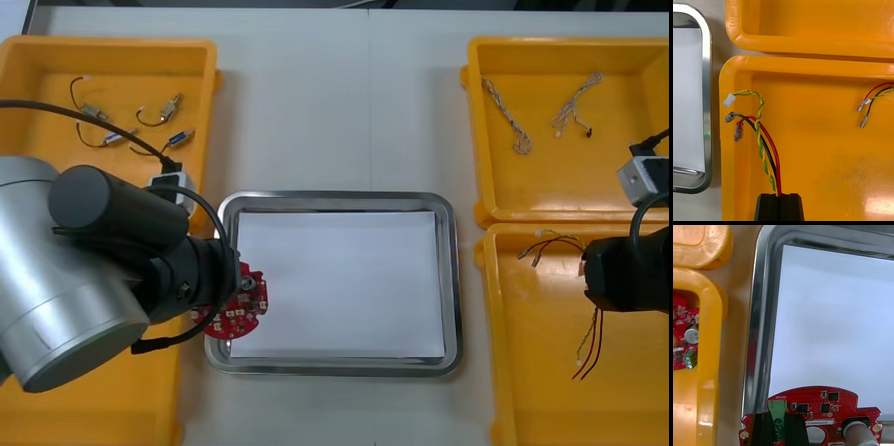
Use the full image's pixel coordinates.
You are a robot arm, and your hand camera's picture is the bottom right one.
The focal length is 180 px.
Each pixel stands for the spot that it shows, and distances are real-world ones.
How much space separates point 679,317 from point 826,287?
0.525 ft

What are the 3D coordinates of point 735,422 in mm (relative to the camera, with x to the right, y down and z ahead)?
(-63, 114, 236)

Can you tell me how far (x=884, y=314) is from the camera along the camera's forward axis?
0.22 meters

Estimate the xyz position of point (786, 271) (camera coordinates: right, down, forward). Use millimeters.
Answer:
(3, -69, 194)

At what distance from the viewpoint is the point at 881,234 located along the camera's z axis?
0.557 ft

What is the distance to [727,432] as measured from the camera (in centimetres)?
23.8

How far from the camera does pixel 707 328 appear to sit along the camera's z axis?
0.447 feet

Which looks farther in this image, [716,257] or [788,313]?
[788,313]

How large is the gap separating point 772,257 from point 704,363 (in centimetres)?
12.1

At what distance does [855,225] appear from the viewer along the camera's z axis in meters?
0.17

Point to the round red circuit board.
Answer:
(824, 421)

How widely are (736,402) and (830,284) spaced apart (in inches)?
7.24

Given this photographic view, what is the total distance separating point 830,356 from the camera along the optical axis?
227 millimetres

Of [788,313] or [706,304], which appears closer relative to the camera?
[706,304]

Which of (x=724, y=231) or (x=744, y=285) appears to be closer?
(x=724, y=231)

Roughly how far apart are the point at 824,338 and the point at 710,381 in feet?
0.44

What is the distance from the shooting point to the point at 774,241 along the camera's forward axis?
0.17 m

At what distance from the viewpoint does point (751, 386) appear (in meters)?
0.20
